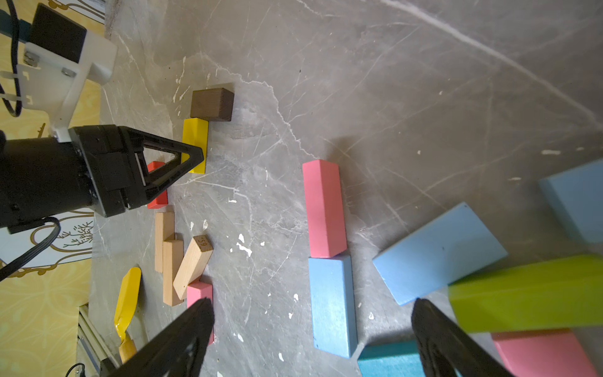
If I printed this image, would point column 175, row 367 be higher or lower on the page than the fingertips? lower
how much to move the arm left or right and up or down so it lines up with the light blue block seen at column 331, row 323 right 0.6 inches; down 2.2 inches
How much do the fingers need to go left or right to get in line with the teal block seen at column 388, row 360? right 1.8 inches
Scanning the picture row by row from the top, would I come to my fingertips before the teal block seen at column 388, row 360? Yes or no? yes
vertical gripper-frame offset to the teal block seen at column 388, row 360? down 2.1 inches
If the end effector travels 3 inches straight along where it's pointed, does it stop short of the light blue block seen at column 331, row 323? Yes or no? no
